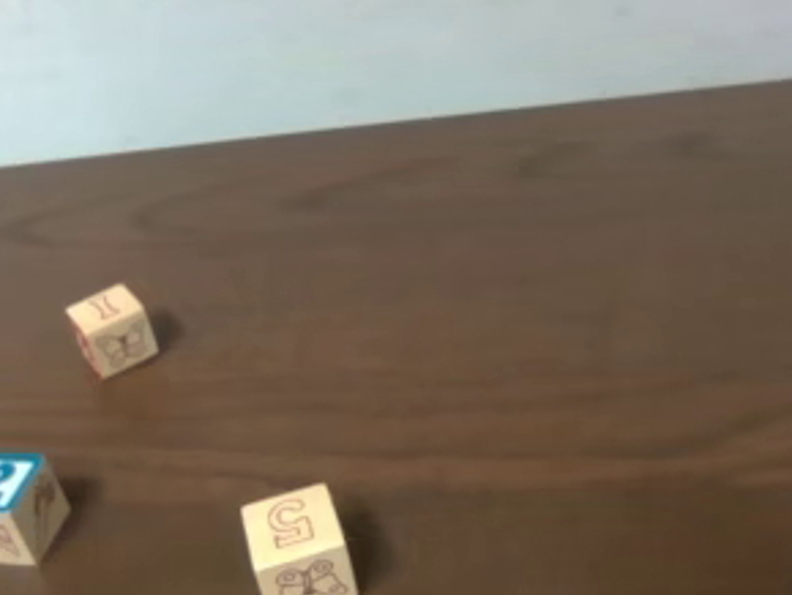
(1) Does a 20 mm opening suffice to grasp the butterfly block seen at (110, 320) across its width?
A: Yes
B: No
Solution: B
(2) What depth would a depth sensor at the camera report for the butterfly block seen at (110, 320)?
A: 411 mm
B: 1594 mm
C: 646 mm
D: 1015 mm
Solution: A
